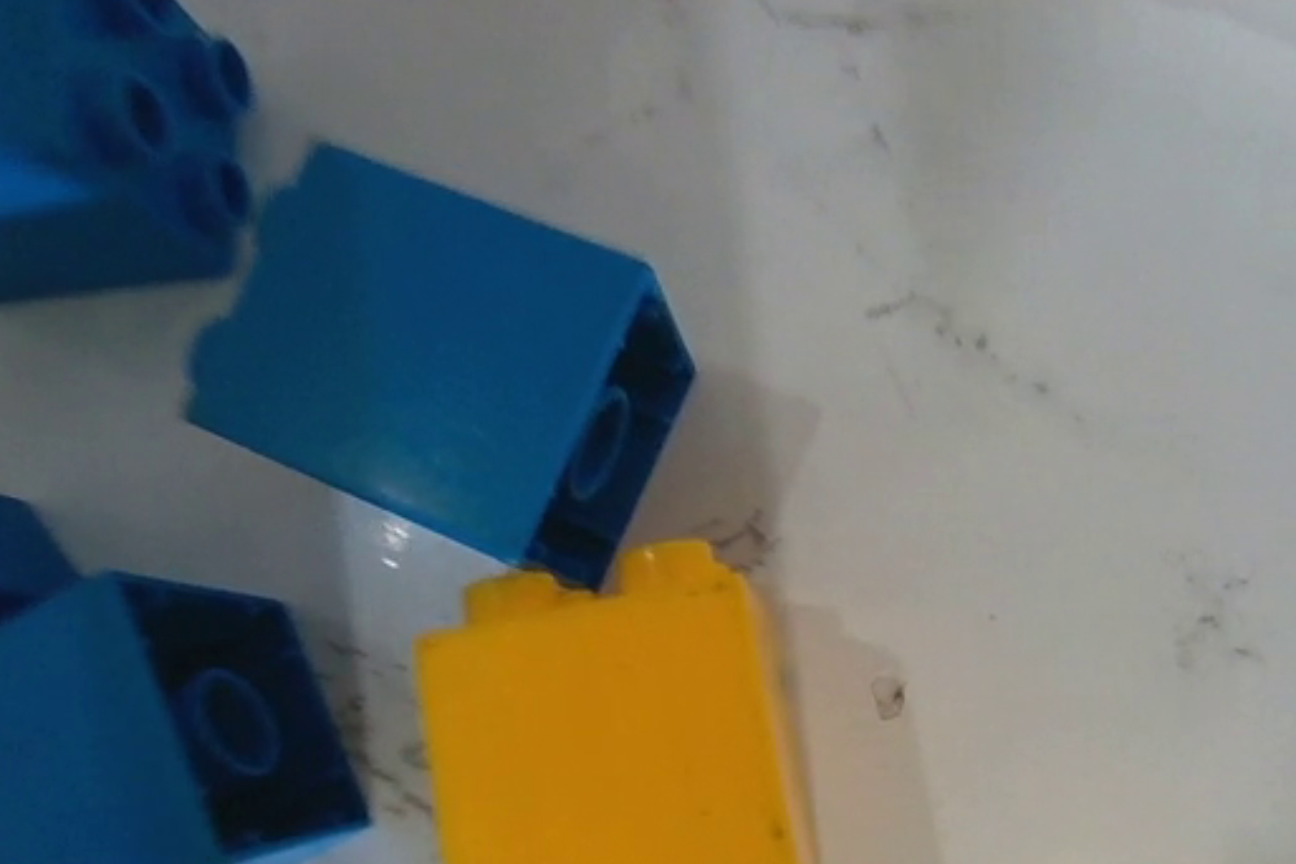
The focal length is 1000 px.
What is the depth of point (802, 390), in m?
0.123
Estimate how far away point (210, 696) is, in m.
0.106
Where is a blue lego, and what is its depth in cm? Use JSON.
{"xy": [468, 365], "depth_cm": 9.4}
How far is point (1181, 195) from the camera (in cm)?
12.1
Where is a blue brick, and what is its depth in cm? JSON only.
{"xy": [132, 749], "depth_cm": 9.3}
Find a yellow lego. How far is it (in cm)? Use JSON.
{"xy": [625, 832], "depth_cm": 8.8}
